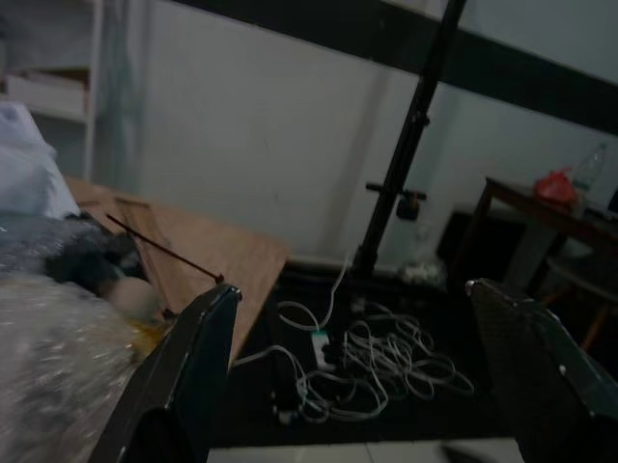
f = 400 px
Operator: Check if the spot at pixel (x=531, y=384) is closer to camera than the spot at pixel (x=154, y=285). True or false?
Robot: true
Operator: In this picture, how far from the camera is the spot at pixel (x=219, y=290)?
Robot: Depth: 10.2 cm.
Operator: For this image, determine the depth of the spot at pixel (x=519, y=359).
Robot: It's about 8.4 cm away.
Operator: Is the spot at pixel (x=357, y=376) out past 88 cm from the camera? True or false?
Robot: true
